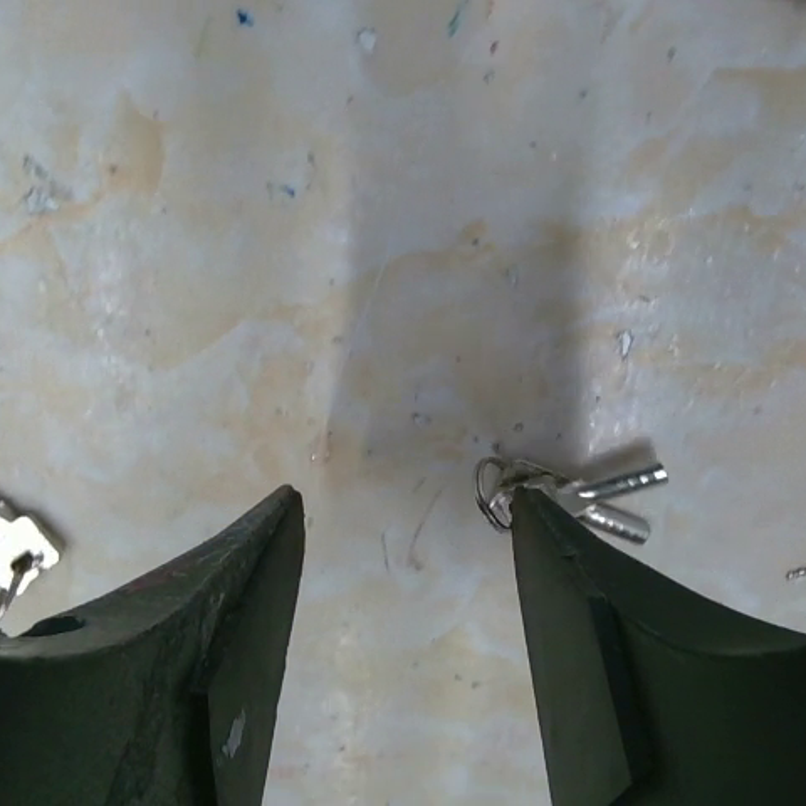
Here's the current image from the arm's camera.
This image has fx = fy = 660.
Based on this wrist cam shot, is the small metal key @ (4, 536) left of where the TCP is now? Answer: Yes.
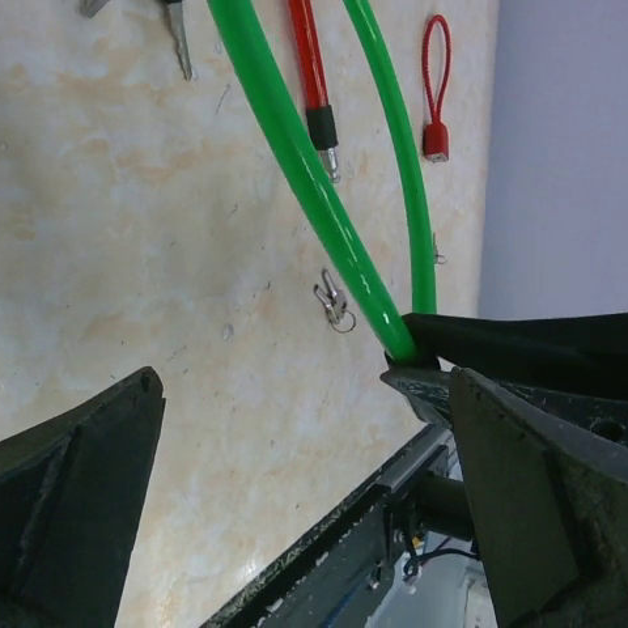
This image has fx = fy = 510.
Based on this wrist cam shot, is the thin metal key @ (182, 39) left of where the TCP is now? Answer: Yes.
